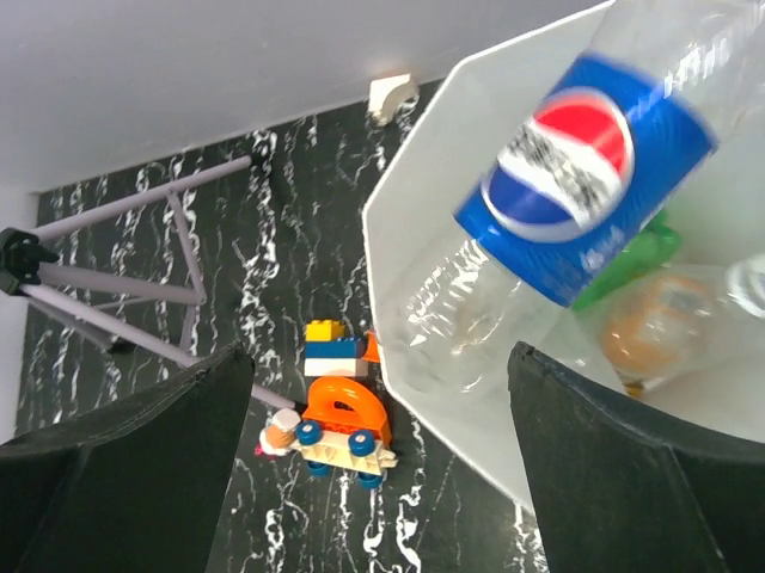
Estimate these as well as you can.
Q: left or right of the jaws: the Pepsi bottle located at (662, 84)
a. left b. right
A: b.
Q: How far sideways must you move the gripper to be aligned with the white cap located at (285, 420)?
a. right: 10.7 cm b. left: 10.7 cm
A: b.
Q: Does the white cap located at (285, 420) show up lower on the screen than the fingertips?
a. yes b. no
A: a.
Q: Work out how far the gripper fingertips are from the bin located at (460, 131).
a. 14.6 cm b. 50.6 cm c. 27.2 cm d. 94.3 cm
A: a.
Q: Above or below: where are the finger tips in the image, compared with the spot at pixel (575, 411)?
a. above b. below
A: a.
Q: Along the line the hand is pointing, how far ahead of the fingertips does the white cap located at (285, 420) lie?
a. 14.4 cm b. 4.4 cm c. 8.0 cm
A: a.
